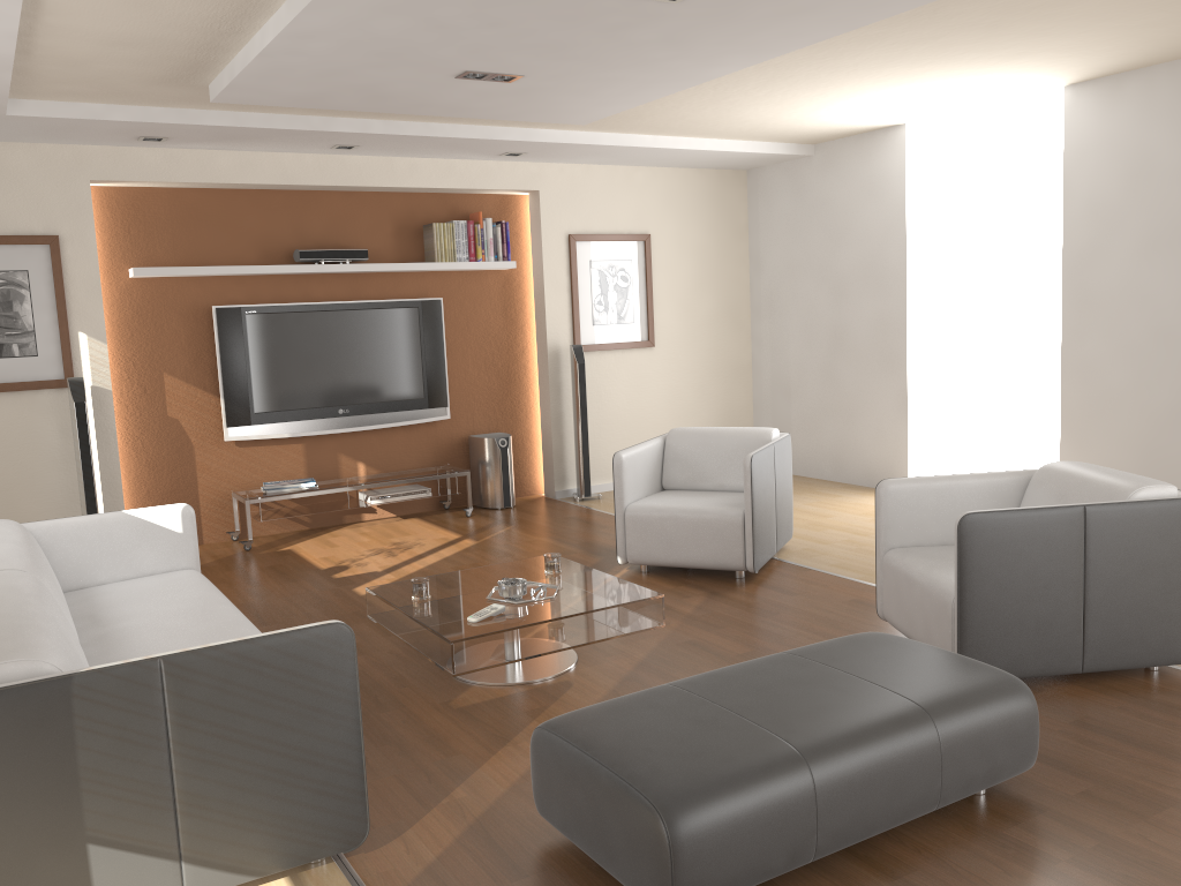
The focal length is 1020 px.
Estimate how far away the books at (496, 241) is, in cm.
755.1
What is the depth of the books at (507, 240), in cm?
759.8
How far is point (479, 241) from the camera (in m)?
7.447
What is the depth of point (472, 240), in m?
7.423
